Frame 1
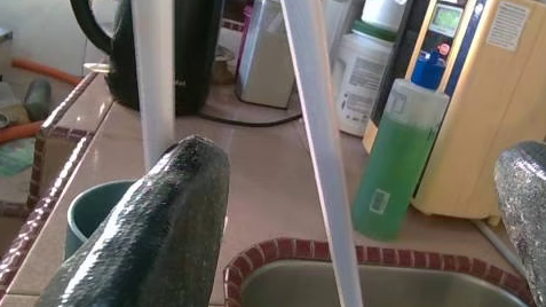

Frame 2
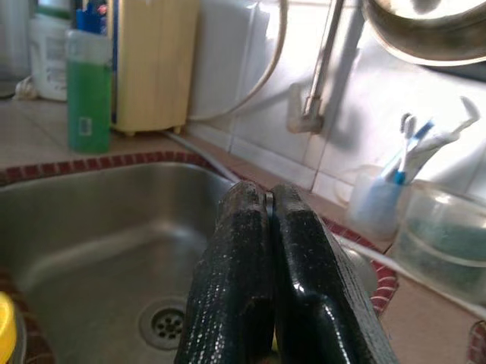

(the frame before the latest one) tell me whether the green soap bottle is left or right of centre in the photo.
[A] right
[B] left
[A] right
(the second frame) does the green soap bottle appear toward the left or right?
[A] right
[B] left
[B] left
